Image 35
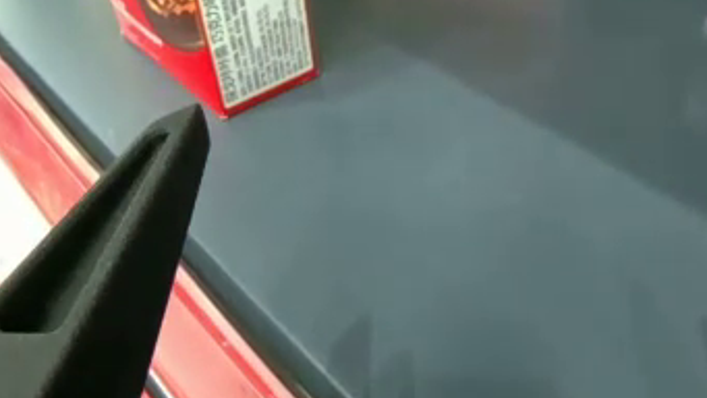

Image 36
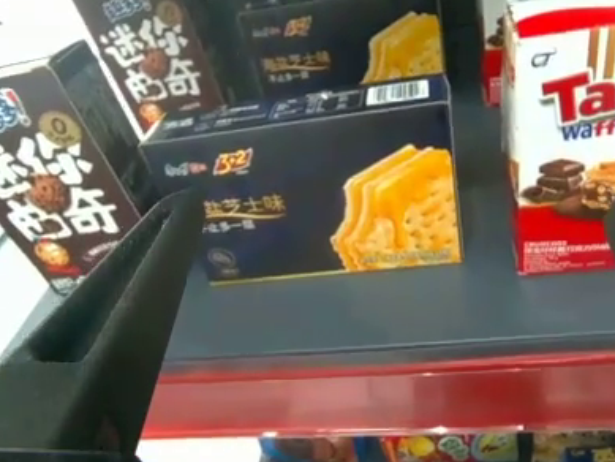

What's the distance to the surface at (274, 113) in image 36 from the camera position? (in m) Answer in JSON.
{"value_m": 0.271}
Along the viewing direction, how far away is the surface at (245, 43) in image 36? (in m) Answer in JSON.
{"value_m": 0.431}
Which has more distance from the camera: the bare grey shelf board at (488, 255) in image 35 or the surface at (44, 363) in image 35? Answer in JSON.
{"value": "bare grey shelf board at (488, 255) in image 35"}
